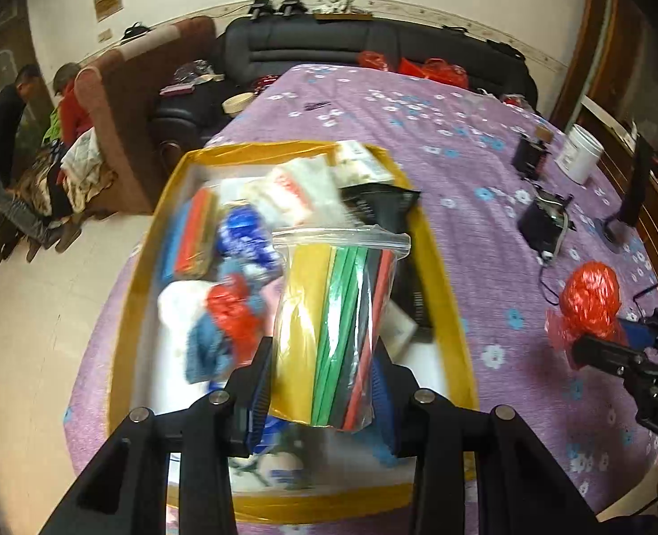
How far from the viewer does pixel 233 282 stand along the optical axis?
169 millimetres

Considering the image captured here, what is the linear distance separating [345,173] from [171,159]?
1.30 meters

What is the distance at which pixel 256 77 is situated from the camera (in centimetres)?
120.4

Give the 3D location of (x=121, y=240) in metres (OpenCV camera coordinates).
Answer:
(-1.145, -0.155, 1.198)

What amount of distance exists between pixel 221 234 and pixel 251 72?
147.4 cm

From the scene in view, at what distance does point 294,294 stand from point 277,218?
0.390 ft

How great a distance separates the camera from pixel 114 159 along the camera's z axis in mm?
938

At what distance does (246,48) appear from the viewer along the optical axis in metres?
1.12

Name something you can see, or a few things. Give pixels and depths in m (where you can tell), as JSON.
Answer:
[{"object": "yellow-rimmed box", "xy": [439, 284], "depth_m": 0.199}, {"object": "red bag", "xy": [589, 302]}, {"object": "monitor stand", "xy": [634, 186]}]

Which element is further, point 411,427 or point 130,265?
point 130,265

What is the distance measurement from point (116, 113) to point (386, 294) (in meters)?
1.31

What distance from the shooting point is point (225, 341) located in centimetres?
14.7

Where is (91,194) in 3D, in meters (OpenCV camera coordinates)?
(-1.308, -0.414, 1.053)

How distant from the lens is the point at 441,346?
191 mm

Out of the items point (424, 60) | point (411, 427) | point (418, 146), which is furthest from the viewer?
point (424, 60)

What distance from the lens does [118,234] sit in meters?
1.22

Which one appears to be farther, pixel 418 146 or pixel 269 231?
pixel 418 146

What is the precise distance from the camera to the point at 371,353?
0.347 ft
